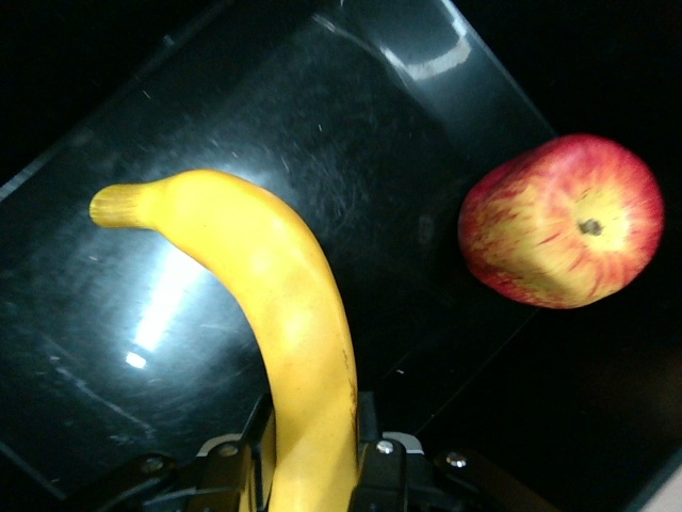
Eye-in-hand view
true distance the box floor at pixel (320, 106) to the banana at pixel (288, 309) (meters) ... 0.109
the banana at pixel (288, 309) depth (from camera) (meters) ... 0.140
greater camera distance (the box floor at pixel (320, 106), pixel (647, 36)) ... box floor at pixel (320, 106)
